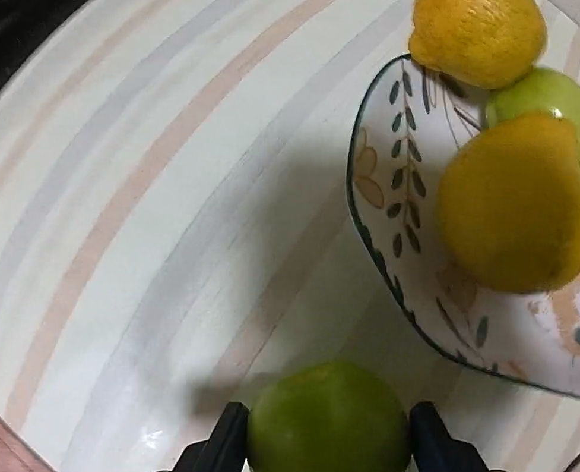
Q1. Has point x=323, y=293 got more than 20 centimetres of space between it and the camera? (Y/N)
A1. N

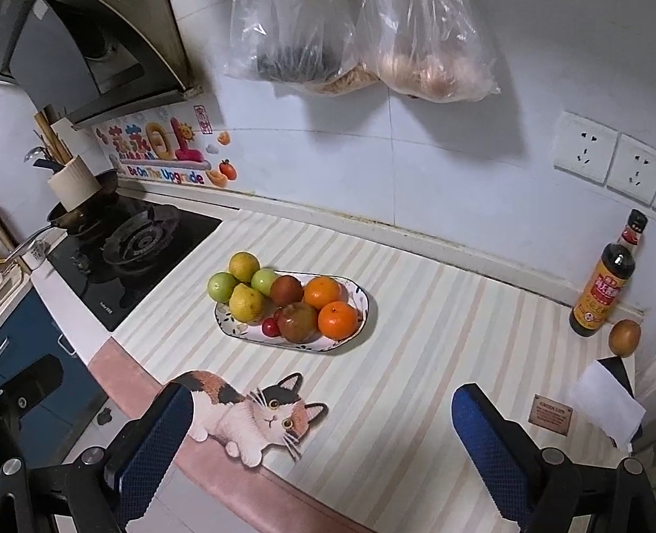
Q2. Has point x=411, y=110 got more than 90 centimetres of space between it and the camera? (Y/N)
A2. N

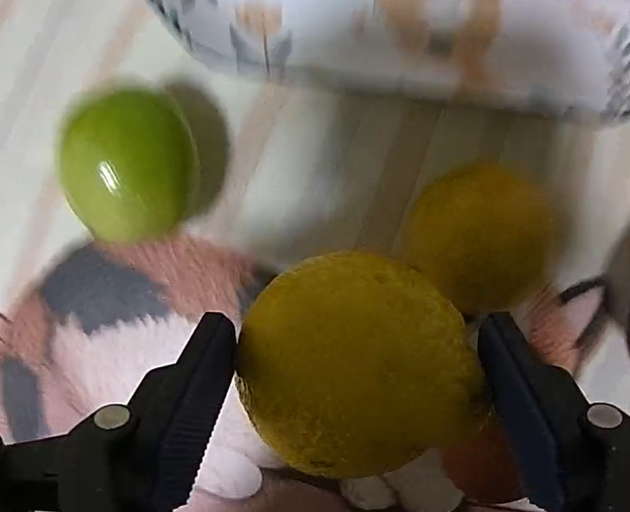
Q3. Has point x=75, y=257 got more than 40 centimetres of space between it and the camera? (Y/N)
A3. N

